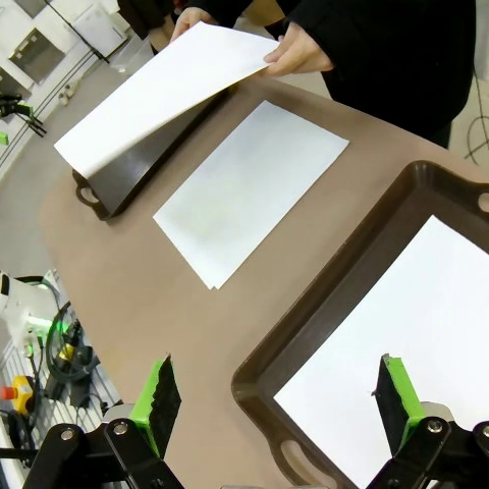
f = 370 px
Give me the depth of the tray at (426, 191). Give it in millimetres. 448 millimetres.
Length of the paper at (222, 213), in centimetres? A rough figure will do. 30 centimetres.
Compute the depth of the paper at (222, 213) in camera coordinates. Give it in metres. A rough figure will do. 0.58 metres.
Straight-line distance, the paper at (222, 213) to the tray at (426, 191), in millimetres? 309 millimetres.
